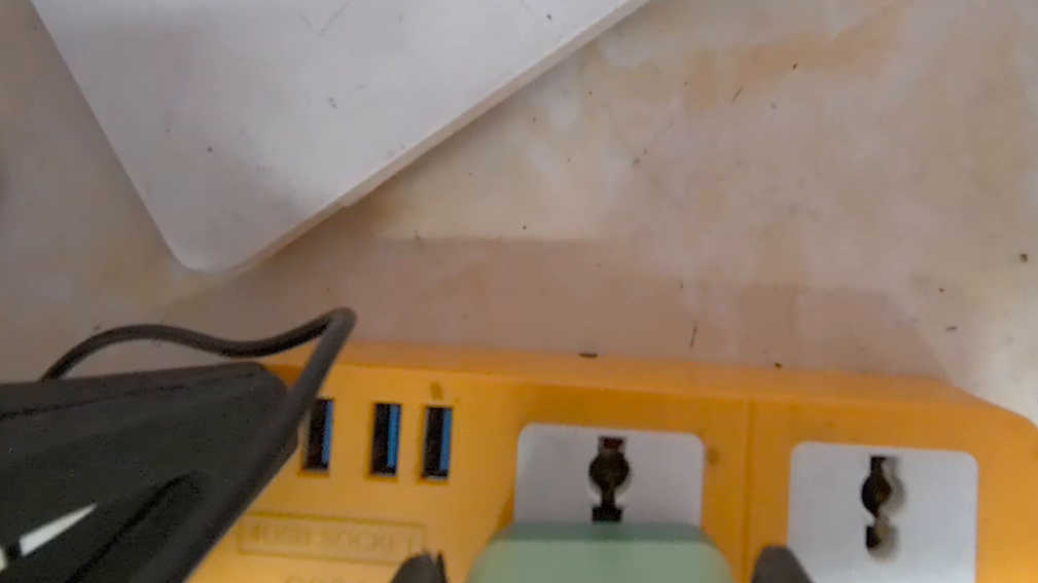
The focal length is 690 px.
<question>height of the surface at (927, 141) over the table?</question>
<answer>0.0 in</answer>
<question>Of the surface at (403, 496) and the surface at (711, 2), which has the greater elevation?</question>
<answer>the surface at (403, 496)</answer>
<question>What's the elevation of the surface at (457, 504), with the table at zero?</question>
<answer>1.1 in</answer>
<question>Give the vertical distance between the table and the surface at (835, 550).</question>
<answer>1.1 in</answer>
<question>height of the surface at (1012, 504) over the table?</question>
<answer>1.1 in</answer>
